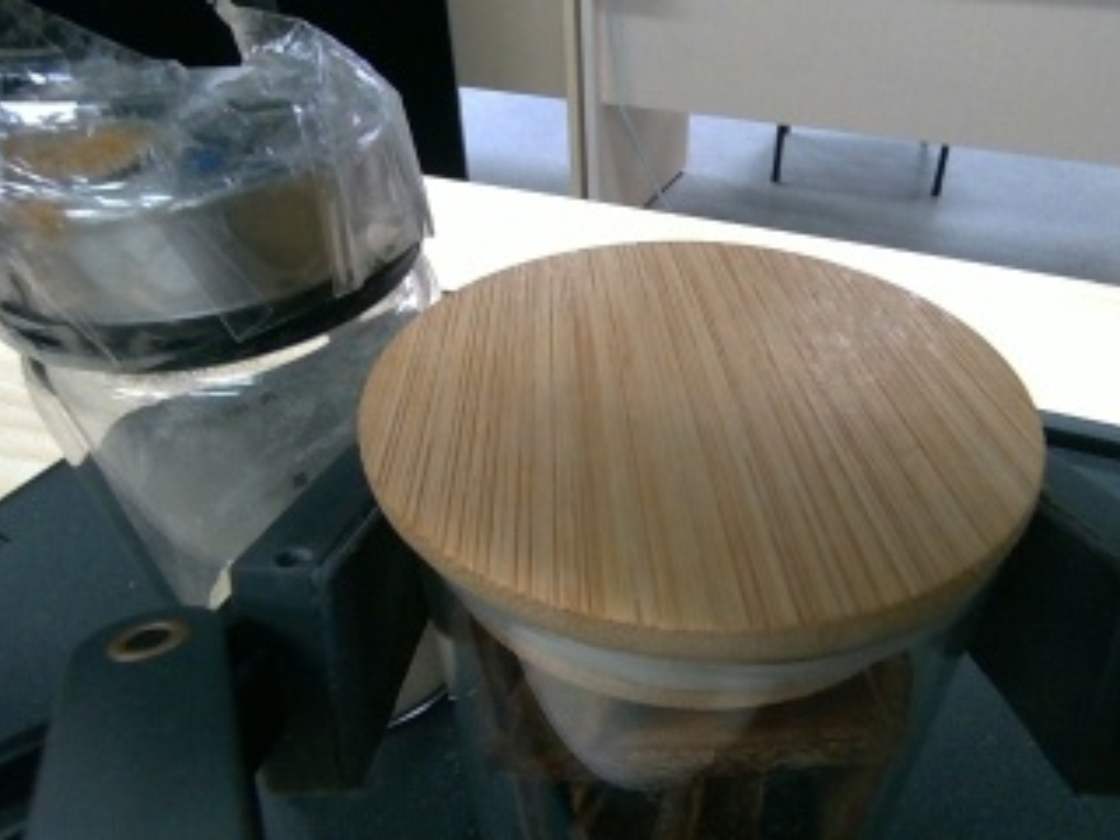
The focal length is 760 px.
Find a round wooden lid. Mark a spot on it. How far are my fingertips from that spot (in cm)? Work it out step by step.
Where the fingertips would meet: at (678, 464), depth ≈ 11.2 cm
Round wooden lid: at (705, 446), depth ≈ 6.2 cm
Forward = object depth - fingertip depth = 6.2 - 11.2 = -5.0 cm
Right of the fingertips ≈ -0.2 cm
Down from the fingertips ≈ -0.4 cm
Distance = √(forward² + right² + down²) = √((-5.0)² + (-0.2)² + (-0.4)²) = 5.0 cm
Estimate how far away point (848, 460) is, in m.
0.061
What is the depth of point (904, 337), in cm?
7.6
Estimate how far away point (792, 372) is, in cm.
7.1
